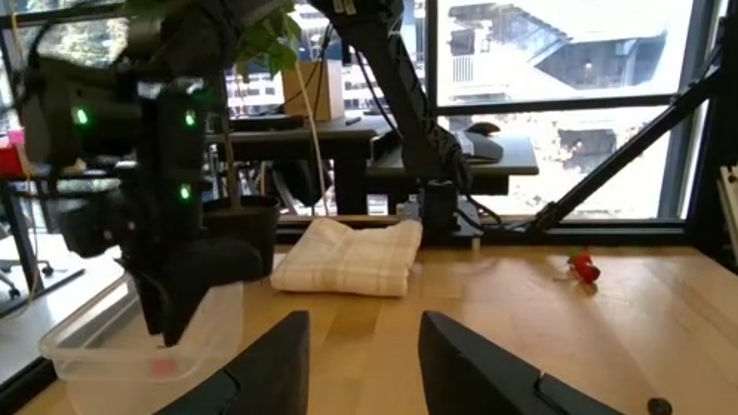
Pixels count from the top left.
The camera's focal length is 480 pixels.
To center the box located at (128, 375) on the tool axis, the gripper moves 0.155 metres to the left and 0.152 metres down.
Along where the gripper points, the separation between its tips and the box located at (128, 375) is 0.200 metres.
